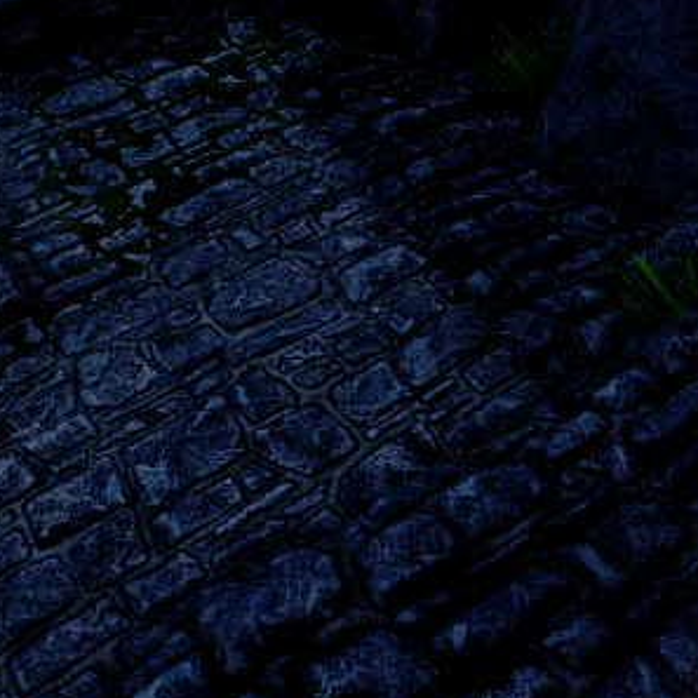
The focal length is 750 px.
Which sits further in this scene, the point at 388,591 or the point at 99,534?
the point at 99,534

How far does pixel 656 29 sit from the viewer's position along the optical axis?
7.17 metres

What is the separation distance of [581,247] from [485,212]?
84 cm

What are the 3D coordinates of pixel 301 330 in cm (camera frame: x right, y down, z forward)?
(-39, -14, 583)

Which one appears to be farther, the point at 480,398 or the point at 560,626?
the point at 480,398

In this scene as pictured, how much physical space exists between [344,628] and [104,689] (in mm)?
1396

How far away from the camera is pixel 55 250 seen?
633 centimetres

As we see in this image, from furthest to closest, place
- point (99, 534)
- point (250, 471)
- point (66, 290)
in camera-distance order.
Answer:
1. point (66, 290)
2. point (250, 471)
3. point (99, 534)

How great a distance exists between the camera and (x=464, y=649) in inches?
151

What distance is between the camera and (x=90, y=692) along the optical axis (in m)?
4.07

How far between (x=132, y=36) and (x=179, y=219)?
3230mm

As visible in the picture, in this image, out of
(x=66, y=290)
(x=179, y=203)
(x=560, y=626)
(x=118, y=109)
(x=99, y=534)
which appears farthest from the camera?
(x=118, y=109)

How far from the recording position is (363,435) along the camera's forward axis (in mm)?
5230

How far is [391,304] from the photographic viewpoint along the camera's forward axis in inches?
238

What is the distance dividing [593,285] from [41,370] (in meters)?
4.23

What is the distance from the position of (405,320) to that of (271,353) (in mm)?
1086

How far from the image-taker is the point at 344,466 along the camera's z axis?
5.07m

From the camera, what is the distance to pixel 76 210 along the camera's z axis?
6.67 metres

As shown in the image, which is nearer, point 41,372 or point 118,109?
point 41,372

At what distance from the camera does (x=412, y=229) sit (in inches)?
259

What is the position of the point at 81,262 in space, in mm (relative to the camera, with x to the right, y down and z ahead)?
(-2303, -740, 6243)

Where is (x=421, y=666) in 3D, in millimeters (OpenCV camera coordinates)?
(349, 1590, 3799)

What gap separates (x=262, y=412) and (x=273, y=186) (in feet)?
8.34
